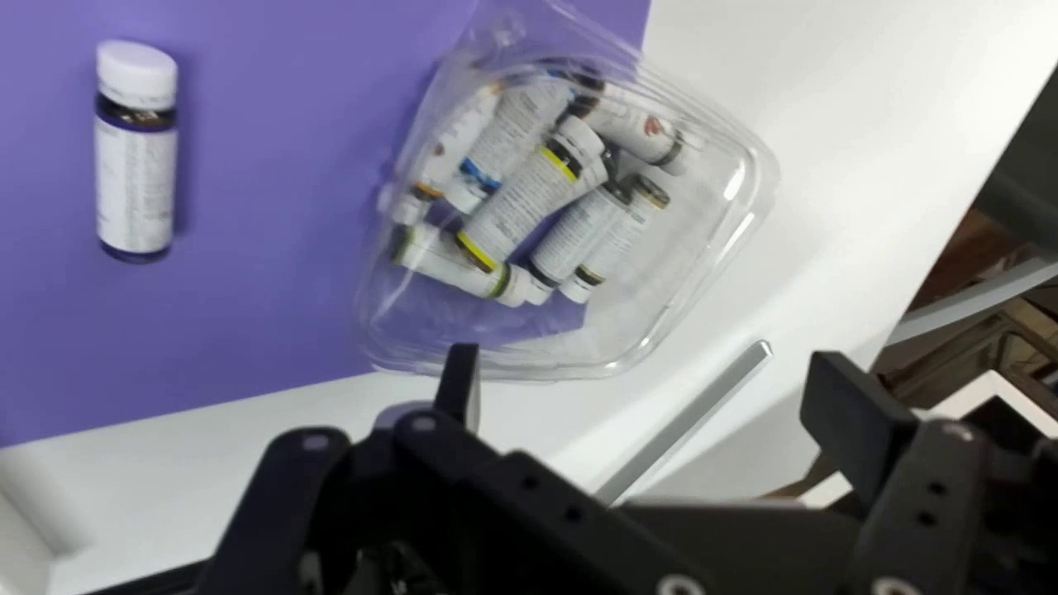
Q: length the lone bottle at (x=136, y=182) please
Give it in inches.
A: Probably 3.1 inches.
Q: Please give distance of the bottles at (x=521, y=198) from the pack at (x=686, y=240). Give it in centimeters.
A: I get 16.4 centimeters.
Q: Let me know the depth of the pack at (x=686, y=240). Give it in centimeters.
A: The pack at (x=686, y=240) sits about 39.2 centimeters away.
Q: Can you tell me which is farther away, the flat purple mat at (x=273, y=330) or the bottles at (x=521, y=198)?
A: The flat purple mat lies farther out.
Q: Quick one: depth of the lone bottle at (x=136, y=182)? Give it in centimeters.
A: Somewhere near 21.8 centimeters.
